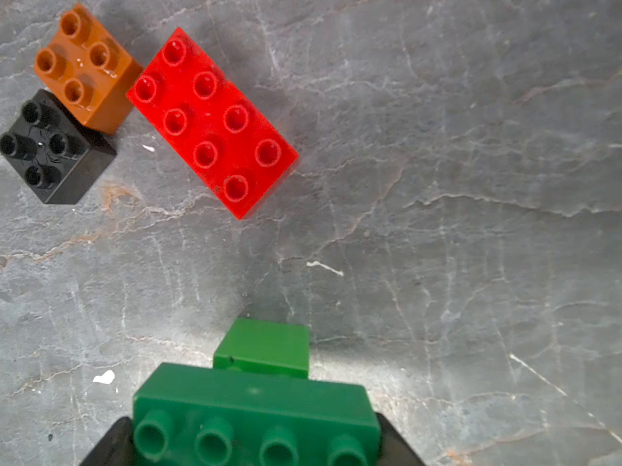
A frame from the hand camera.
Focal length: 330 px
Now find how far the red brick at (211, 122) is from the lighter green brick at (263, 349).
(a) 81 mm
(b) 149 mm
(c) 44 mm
(a) 81 mm
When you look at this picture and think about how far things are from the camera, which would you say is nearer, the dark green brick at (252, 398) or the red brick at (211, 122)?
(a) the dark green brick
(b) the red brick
(a) the dark green brick
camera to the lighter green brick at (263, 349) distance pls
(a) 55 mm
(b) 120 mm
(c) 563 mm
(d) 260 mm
(b) 120 mm
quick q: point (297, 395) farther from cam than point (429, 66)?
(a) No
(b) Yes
(a) No
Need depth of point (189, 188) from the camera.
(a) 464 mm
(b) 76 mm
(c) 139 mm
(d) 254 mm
(c) 139 mm
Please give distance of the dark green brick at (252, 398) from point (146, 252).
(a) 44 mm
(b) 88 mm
(b) 88 mm
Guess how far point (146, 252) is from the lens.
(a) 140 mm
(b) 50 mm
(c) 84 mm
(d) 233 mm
(a) 140 mm
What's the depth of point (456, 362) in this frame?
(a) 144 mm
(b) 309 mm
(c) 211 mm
(a) 144 mm
